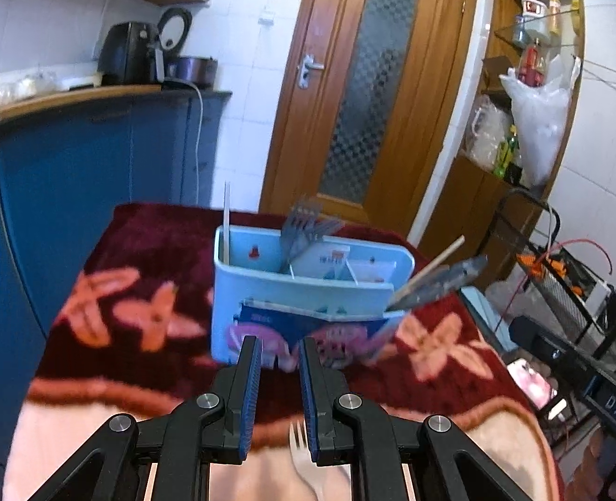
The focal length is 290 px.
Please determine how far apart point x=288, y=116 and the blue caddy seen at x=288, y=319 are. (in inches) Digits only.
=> 53.5
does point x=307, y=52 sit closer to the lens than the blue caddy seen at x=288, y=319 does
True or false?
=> false
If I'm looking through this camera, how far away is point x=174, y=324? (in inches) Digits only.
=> 11.0
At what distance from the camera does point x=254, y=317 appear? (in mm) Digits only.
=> 206
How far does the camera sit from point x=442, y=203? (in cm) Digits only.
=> 130.4
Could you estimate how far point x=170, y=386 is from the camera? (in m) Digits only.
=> 0.209
